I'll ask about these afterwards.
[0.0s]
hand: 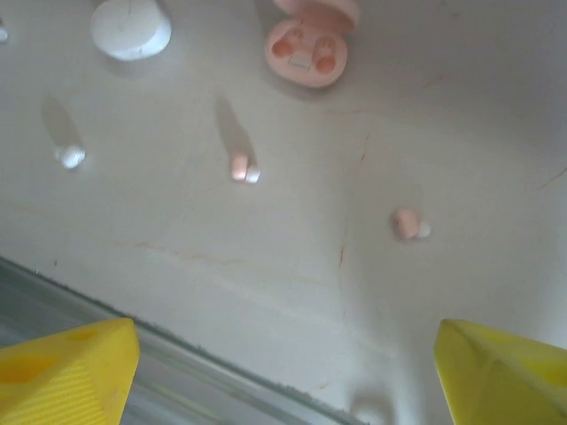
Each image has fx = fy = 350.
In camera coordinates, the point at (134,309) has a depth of 30.3 cm.
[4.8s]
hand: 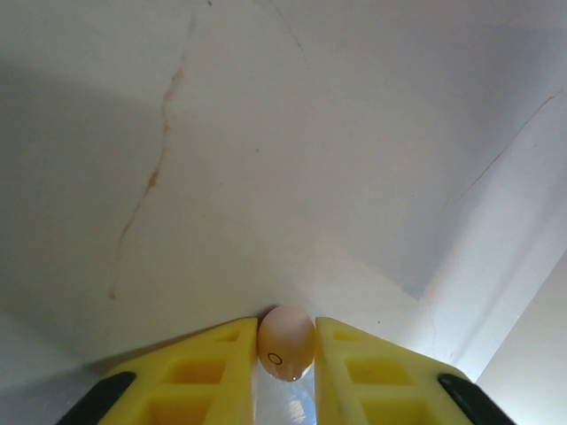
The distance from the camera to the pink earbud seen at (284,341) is 8.6 cm.
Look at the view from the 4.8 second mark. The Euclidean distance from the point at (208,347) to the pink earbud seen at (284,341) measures 2.0 cm.
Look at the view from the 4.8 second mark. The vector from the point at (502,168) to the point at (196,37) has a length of 14.7 cm.
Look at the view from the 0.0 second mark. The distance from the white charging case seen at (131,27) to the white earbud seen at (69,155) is 11.8 cm.
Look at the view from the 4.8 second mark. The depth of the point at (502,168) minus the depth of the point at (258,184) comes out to 7.9 cm.
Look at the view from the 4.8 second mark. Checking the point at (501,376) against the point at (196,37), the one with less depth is the point at (196,37).
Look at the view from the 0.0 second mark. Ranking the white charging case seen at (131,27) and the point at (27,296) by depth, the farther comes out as the point at (27,296).
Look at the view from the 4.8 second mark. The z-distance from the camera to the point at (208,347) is 7.4 cm.
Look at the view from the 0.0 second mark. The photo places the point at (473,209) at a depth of 24.4 cm.
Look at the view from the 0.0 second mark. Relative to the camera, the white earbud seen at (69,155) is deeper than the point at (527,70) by 6.0 cm.
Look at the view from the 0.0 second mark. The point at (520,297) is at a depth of 24.2 cm.
